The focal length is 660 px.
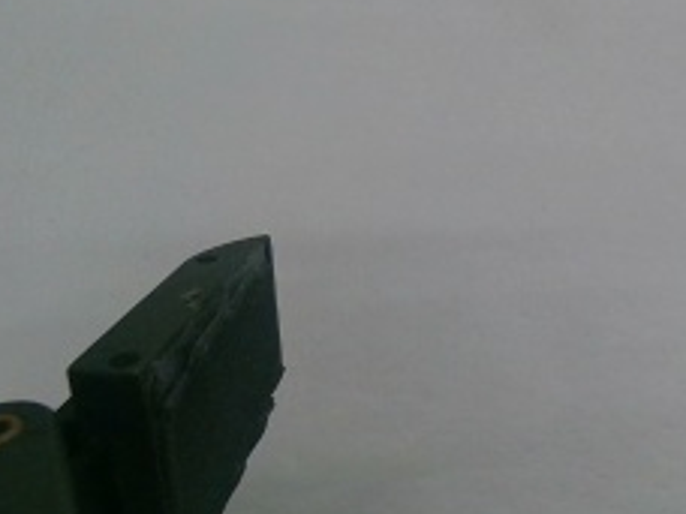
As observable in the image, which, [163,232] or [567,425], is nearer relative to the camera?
[567,425]

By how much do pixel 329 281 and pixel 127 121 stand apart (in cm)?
7.9

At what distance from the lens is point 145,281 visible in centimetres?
16.0

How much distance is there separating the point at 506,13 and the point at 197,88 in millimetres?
122

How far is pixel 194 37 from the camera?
22.5cm

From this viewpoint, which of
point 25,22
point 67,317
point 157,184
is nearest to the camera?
point 67,317

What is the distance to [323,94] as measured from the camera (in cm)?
20.9

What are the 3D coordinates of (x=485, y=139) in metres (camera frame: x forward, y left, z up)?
(0.198, -0.044, 0.036)

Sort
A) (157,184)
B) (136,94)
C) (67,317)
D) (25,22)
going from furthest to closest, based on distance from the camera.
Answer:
(25,22), (136,94), (157,184), (67,317)

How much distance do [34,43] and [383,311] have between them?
0.470 ft

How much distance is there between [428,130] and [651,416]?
106 millimetres

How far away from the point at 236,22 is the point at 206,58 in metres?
0.024

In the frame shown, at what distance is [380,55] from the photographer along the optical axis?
224 millimetres

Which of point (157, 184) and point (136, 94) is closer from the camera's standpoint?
point (157, 184)

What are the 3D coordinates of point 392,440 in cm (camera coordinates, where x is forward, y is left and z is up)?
(13.5, -1.1, -3.8)

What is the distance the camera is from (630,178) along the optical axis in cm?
18.9

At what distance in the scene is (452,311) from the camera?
0.156 metres

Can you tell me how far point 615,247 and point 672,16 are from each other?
0.477 ft

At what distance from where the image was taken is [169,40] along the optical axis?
22.3 centimetres

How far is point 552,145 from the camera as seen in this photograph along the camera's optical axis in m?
0.197

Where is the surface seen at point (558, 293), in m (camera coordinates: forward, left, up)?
(0.160, -0.055, -0.009)

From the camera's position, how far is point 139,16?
0.759ft
